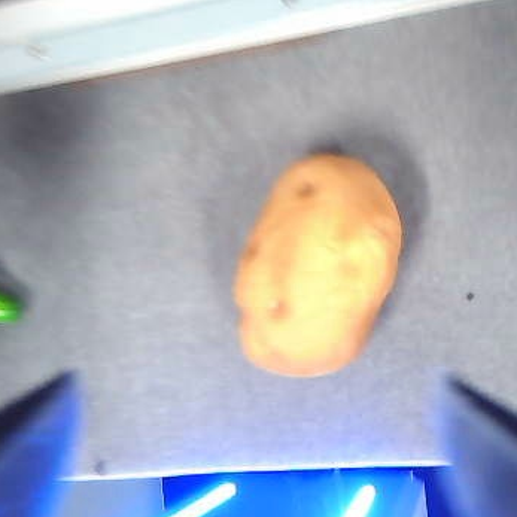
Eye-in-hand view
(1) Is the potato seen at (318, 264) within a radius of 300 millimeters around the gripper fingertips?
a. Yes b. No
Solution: a.
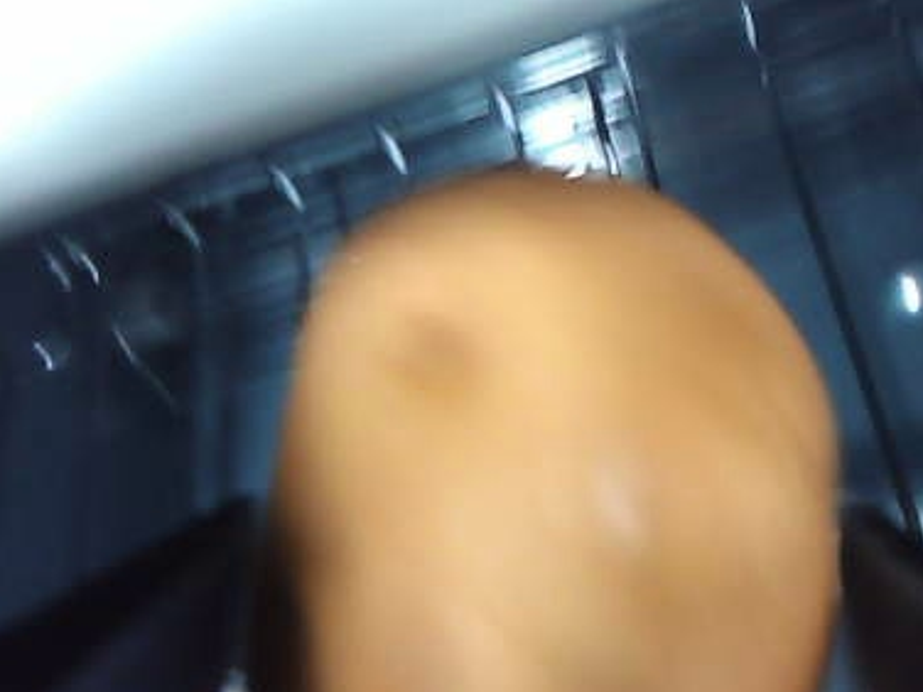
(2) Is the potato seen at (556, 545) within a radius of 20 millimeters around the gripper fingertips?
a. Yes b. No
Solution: b.
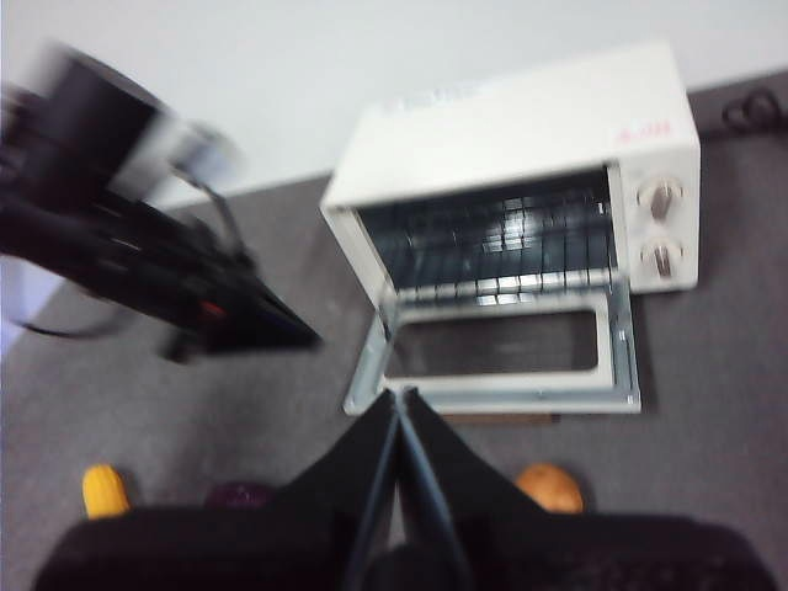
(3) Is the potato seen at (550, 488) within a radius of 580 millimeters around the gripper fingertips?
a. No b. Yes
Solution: b.
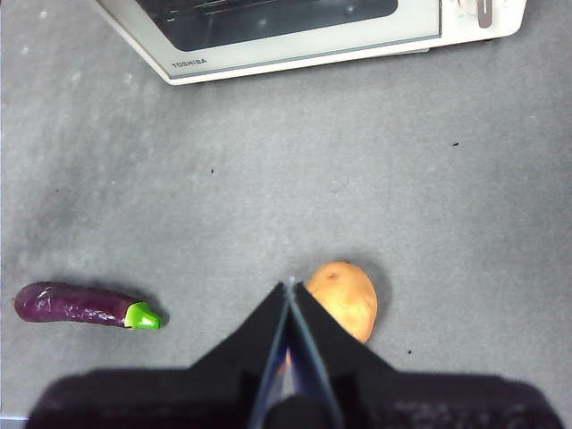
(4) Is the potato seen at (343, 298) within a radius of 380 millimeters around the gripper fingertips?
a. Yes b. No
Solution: a.
